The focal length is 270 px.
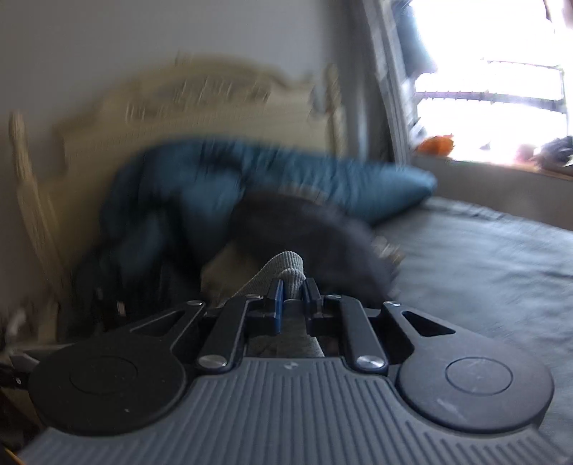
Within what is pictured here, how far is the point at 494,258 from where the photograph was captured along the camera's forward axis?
0.73 metres

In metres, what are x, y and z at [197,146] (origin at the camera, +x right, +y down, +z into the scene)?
(-0.371, -0.328, 0.977)

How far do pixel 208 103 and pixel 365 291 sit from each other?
1.06m

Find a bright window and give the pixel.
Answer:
[494, 82]

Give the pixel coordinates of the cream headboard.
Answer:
(179,107)

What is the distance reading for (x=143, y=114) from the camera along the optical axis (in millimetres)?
913

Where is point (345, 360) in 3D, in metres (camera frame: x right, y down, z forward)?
(0.013, 0.033, 0.060)

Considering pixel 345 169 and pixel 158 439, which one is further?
pixel 345 169

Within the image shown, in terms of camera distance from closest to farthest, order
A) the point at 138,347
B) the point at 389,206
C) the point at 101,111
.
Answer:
the point at 138,347, the point at 101,111, the point at 389,206

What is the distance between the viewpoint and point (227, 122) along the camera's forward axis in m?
1.18

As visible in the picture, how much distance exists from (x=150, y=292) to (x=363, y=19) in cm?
262.4

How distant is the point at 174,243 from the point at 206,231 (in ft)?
0.35

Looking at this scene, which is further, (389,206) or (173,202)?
(389,206)

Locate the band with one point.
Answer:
(290,272)

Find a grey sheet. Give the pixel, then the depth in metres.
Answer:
(484, 272), 0.676 metres

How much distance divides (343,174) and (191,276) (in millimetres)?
765

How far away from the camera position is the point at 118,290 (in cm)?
67.1

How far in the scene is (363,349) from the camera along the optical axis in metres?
0.06

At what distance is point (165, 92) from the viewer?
0.95 meters

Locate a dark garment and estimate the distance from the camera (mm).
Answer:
(315, 229), 594 mm

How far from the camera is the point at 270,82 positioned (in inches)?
51.49

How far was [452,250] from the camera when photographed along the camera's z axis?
2.733 feet
